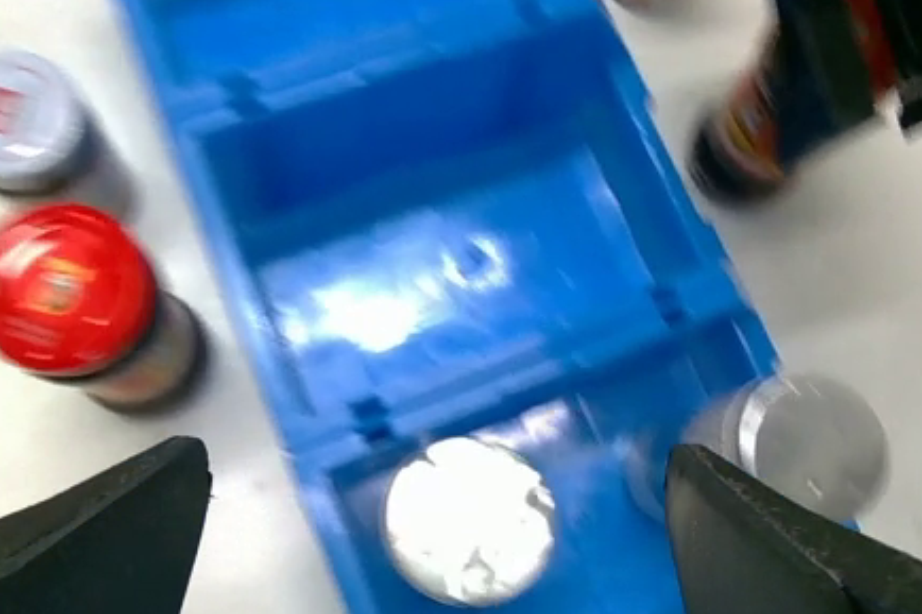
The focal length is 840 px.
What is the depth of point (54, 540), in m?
0.098
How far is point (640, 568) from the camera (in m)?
0.440
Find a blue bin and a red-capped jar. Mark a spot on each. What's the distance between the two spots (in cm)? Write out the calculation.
Blue bin: at (462, 243), depth ≈ 46.6 cm
Red-capped jar: at (69, 304), depth ≈ 30.5 cm
Difference in the image plane ≈ 15.2 cm
Depth difference = 46.6 − 30.5 = 16.1 cm
Straight-line distance = √(difference in the image plane² + depth difference²) = √(15.2² + 16.1²) = 22.1 cm
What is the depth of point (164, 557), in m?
0.132
